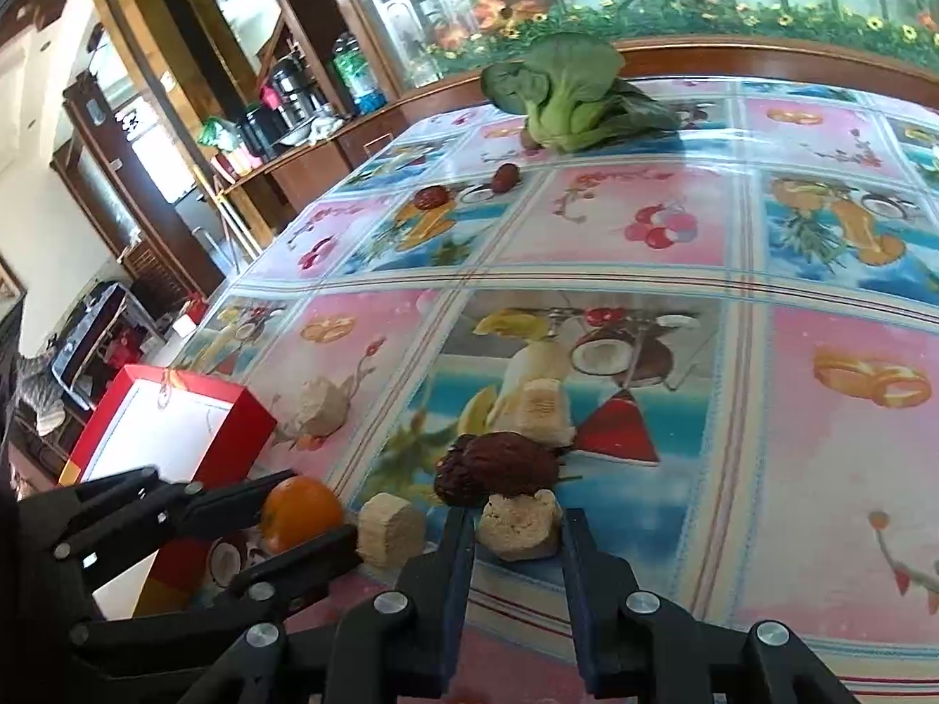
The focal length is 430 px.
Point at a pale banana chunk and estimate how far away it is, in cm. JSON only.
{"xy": [520, 525], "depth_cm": 12.2}
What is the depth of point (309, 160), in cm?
119.1
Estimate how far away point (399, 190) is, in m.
0.366
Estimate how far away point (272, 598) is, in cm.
9.7
